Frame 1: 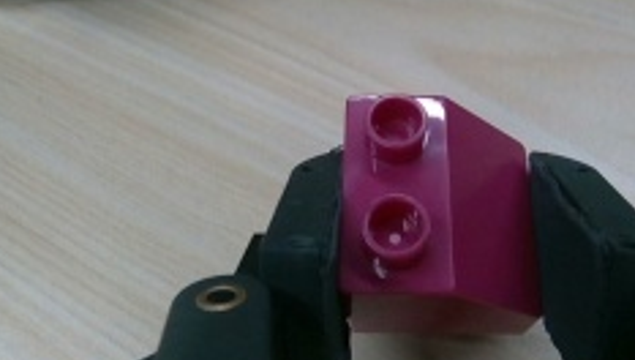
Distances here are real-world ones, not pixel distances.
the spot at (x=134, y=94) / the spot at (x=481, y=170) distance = 11.3 cm
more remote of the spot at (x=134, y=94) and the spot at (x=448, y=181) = the spot at (x=134, y=94)
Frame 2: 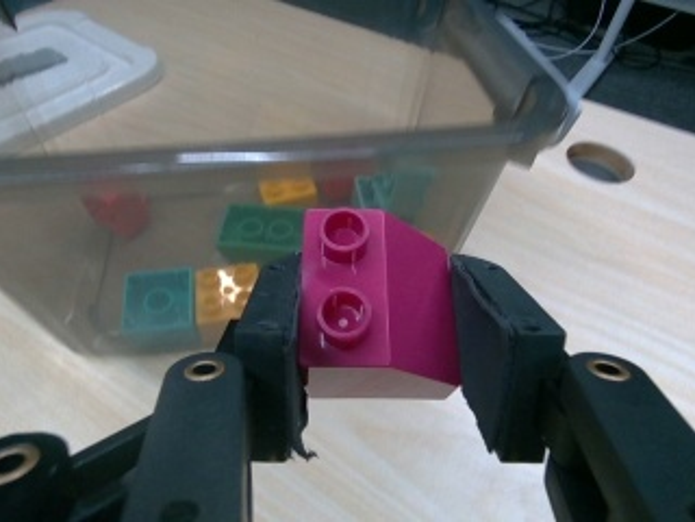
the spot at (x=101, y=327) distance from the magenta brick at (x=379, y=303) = 17.0 cm
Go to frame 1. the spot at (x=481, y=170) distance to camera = 8.6 cm
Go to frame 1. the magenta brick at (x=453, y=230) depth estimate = 7.8 cm
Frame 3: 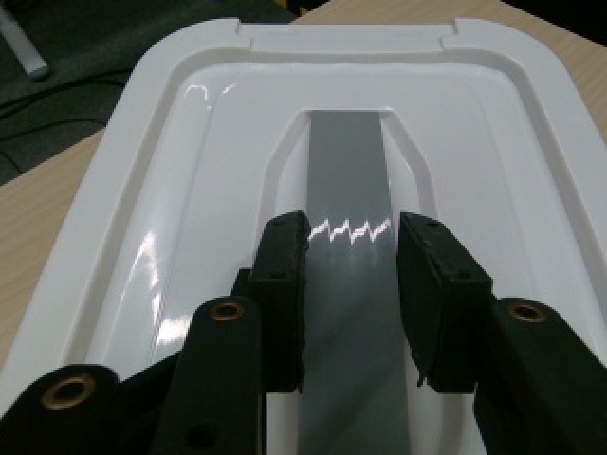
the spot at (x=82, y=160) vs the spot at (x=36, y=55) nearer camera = the spot at (x=82, y=160)
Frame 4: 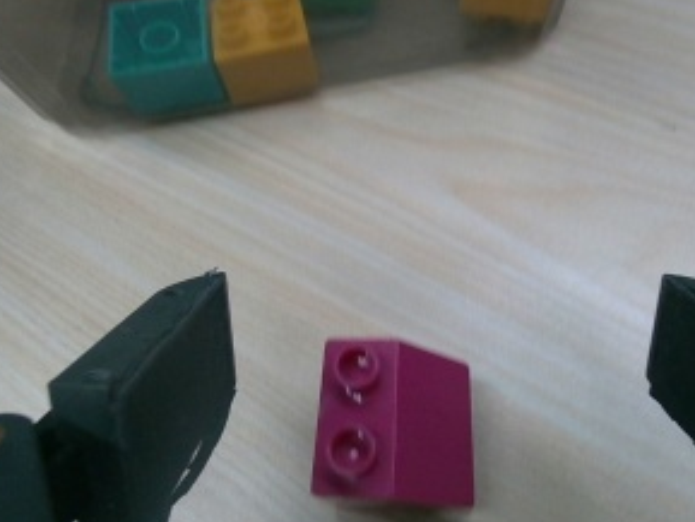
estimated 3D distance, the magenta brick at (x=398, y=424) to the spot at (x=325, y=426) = 1.5 cm
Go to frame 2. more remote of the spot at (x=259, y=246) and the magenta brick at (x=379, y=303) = the spot at (x=259, y=246)
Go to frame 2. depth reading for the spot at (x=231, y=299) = 20.5 cm
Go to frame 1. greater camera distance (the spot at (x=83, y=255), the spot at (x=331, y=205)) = the spot at (x=83, y=255)
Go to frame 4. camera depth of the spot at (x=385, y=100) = 18.9 cm
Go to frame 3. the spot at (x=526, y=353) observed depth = 6.2 cm
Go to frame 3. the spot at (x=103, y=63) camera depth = 147.3 cm
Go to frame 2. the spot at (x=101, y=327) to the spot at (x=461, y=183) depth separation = 3.5 cm
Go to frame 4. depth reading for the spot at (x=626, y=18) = 19.5 cm
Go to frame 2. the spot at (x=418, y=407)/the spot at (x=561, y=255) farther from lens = the spot at (x=561, y=255)
